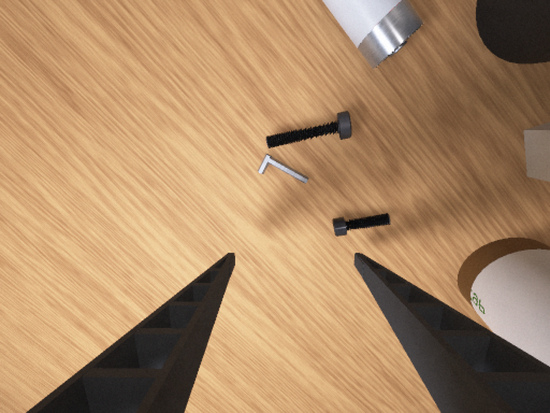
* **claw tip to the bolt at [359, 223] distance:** 4.8 cm
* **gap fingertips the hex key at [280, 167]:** 6.0 cm
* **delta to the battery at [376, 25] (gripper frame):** Right: 3.3 cm, up: 12.1 cm and back: 1.7 cm
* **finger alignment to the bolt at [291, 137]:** Left: 0.3 cm and up: 7.5 cm
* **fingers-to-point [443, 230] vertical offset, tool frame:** Up: 1.6 cm
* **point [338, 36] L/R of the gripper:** Right
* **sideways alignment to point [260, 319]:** Left: 2.6 cm
